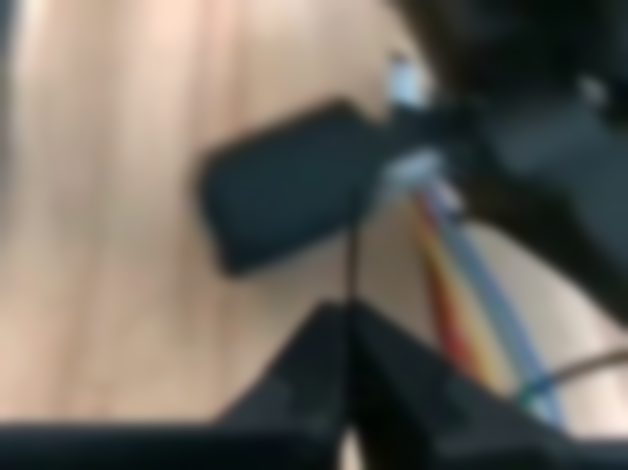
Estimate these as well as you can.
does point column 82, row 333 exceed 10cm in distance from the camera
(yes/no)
Yes.

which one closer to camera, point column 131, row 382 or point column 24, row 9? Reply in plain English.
Pretty sure it's point column 131, row 382.

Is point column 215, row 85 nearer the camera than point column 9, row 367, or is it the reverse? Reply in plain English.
Closer: point column 9, row 367

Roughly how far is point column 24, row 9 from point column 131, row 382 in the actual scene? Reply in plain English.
About 13.5cm.

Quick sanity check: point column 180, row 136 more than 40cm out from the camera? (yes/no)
No.

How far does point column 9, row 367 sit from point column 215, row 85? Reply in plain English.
Close to 11.1cm.

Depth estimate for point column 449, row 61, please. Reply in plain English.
I'd say 11.9cm.

